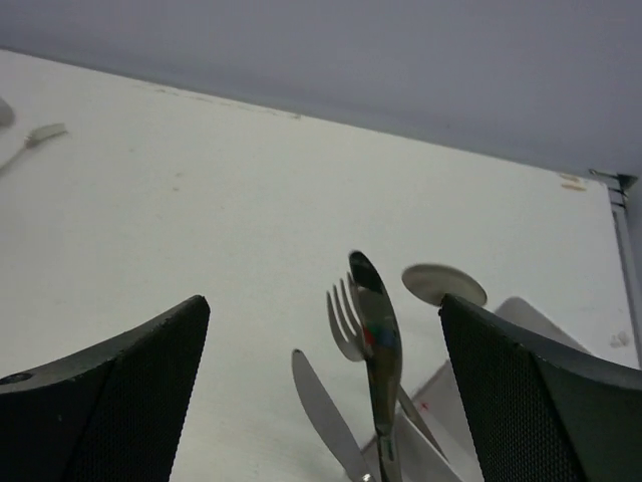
Operator: Report the depth value at pixel <626, 296>.
Robot: 41.5 centimeters
Operator: Find the distance between the knife near <319, 400> and the camera.
Robot: 23.1 centimeters
Operator: Give the depth of the spoon near <376, 320> relative to the camera.
Robot: 21.6 centimeters
Operator: How far back is pixel <611, 354> relative to the container near <424, 448>, as seen by the camera?
Robot: 13.1 centimeters
Operator: how far behind pixel <140, 346>, depth-wise, is pixel <138, 179>?
Robot: 40.5 centimeters
Operator: The knife near <319, 400> from the spoon near <376, 320>, distance?
Robot: 6.1 centimeters
